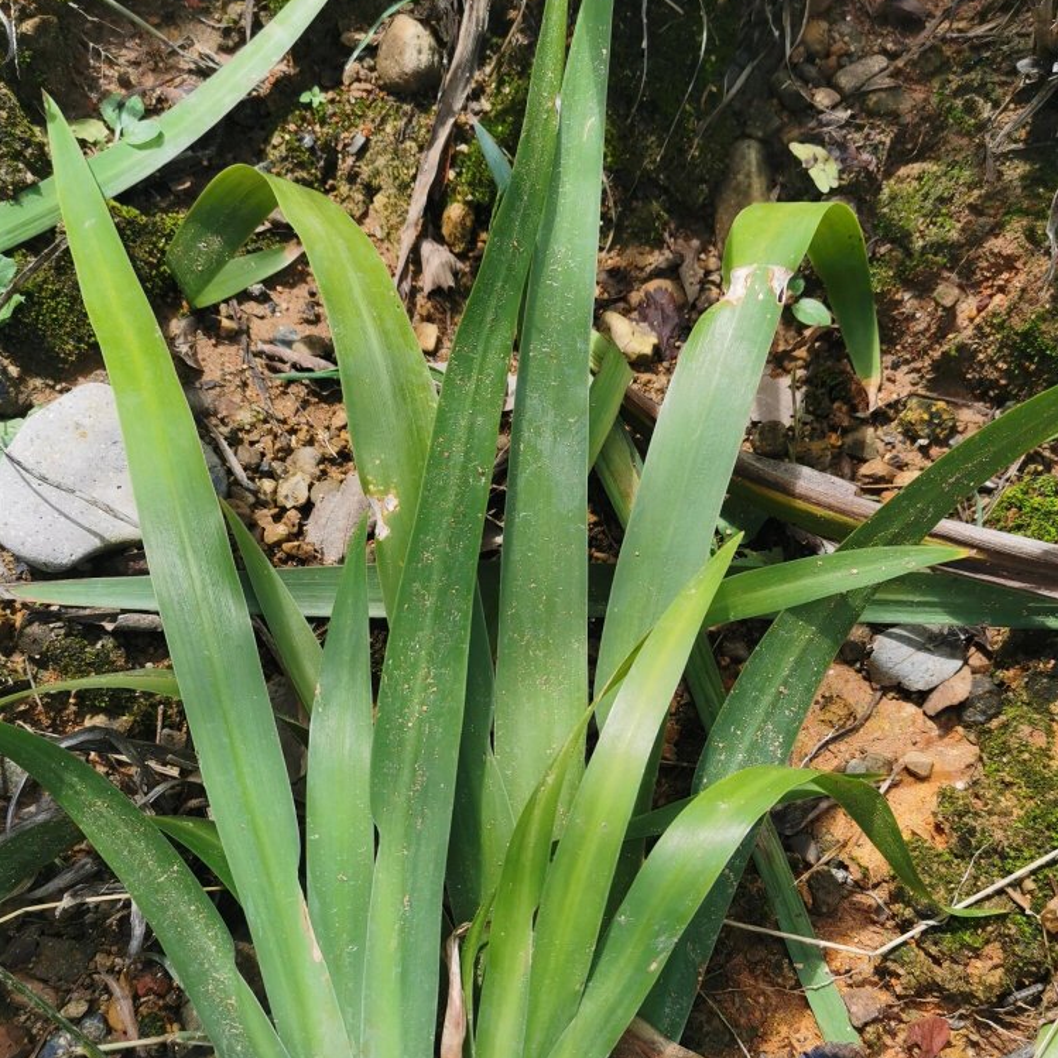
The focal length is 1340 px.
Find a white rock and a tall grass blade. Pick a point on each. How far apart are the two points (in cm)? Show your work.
White rock: at (68, 483), depth ≈ 40.9 cm
Tall grass blade: at (209, 644), depth ≈ 35.0 cm
Difference across the image ≈ 7.5 cm
Depth difference = 40.9 − 35.0 = 5.9 cm
Straight-line distance = √(difference across the image² + depth difference²) = √(7.5² + 5.9²) = 9.5 cm
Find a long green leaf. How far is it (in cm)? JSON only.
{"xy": [444, 636], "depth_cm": 34.7}
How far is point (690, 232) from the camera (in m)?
0.473
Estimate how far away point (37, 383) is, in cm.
42.7
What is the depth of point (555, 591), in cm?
36.5
